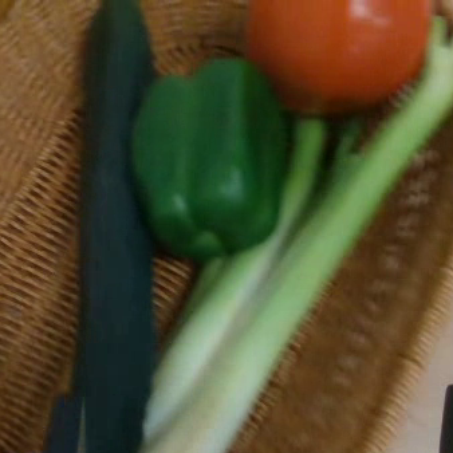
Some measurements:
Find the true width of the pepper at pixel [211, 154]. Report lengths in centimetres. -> 8.0
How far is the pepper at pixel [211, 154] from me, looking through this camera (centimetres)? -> 36.2
